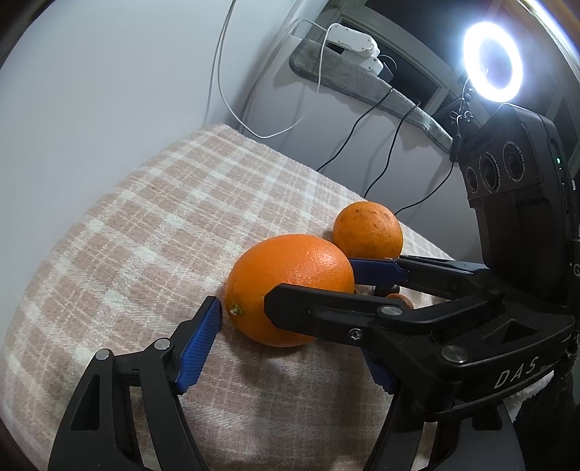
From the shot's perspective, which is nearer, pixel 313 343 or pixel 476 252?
pixel 313 343

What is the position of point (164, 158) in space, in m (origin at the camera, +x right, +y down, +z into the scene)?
(-0.124, -0.085, 0.191)

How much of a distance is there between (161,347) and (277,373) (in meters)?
0.07

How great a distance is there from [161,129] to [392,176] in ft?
1.59

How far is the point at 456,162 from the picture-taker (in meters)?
0.37

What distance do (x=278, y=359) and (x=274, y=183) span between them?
18.6 cm

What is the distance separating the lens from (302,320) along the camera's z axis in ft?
0.26

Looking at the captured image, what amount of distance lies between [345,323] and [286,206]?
173mm

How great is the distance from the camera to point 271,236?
191mm

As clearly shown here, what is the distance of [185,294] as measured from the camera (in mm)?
121

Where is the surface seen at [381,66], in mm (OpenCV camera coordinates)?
(197, -360, 321)

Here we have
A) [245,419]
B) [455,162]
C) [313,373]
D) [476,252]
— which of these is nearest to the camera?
[245,419]

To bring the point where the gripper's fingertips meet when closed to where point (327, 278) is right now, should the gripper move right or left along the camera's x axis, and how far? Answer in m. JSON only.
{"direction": "right", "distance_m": 0.020}

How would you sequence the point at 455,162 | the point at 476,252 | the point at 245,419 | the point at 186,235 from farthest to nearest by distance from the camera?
1. the point at 476,252
2. the point at 455,162
3. the point at 186,235
4. the point at 245,419

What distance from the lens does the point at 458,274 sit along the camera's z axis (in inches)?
3.91

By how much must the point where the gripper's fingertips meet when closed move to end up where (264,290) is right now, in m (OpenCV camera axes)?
(-0.009, -0.013, -0.035)

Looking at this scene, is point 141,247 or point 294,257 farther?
point 141,247

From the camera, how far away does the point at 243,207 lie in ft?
0.65

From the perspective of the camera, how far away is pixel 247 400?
0.10 metres

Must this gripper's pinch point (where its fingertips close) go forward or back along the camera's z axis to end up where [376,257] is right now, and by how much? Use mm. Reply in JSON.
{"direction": "forward", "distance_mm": 54}

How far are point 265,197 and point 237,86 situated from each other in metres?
0.25

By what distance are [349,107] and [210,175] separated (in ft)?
1.14

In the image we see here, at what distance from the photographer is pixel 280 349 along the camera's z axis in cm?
12.5

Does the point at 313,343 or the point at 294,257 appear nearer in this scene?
the point at 294,257

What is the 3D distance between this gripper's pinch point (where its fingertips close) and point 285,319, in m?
0.05

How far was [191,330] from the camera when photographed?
0.08 meters

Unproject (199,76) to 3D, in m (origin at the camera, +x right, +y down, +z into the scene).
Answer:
(-0.095, -0.182, 0.184)
